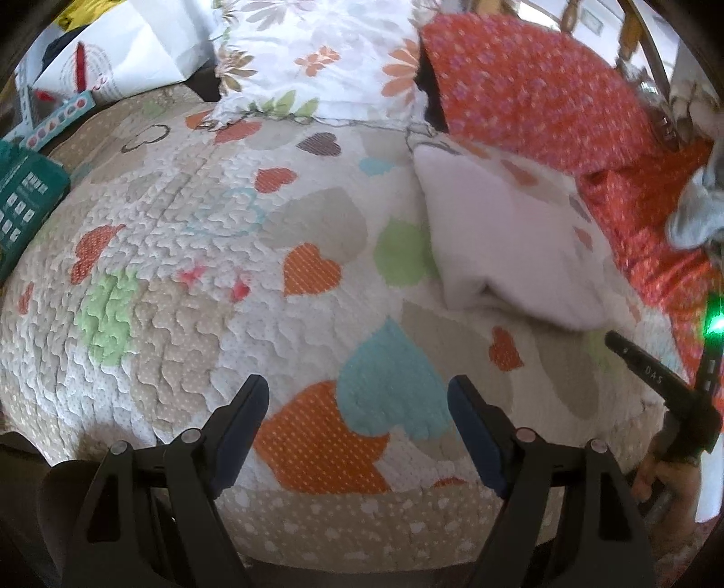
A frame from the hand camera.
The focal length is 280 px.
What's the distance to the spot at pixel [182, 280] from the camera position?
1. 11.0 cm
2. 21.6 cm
2. 21.6 cm
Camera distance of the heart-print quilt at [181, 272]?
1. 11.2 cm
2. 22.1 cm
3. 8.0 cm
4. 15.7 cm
2. 22.1 cm
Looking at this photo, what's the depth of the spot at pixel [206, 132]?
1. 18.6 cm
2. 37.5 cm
2. 37.5 cm
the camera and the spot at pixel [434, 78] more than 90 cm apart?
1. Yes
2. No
2. No
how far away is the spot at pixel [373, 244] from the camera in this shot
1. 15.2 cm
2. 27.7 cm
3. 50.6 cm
2. 27.7 cm
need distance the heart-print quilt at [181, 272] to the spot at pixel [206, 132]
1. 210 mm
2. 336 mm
2. 336 mm
